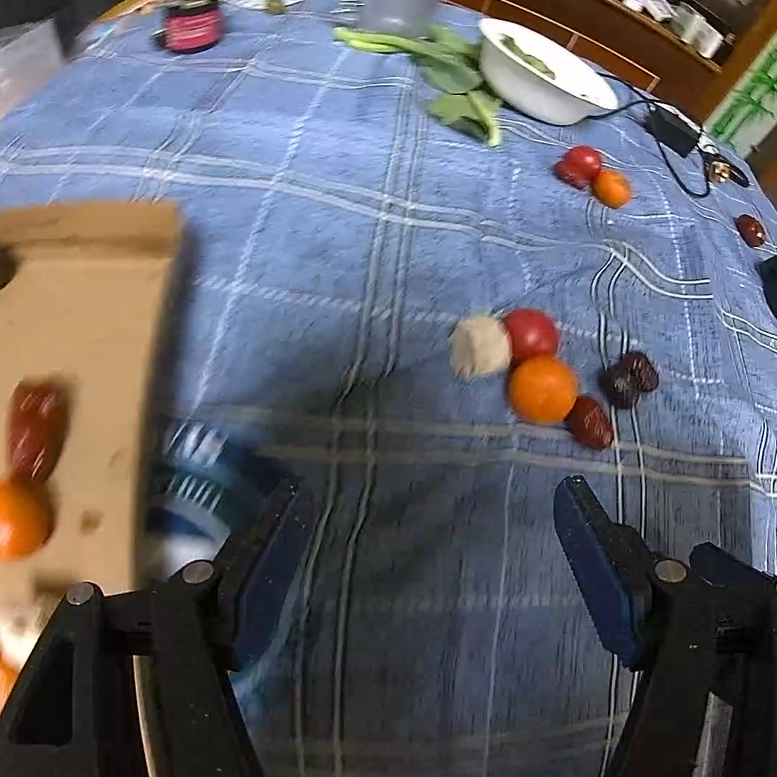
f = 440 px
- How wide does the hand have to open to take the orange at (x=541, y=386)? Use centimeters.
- Something like 3.5 centimeters.
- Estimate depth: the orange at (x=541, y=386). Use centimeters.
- Roughly 20.4 centimeters.
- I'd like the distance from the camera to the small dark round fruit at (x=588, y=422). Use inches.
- It's 8.3 inches away.
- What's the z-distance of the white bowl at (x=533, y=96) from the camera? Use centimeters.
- The camera is 32.3 centimeters from the white bowl at (x=533, y=96).
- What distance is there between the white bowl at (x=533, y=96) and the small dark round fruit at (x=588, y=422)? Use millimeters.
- Roughly 286 millimeters in a straight line.
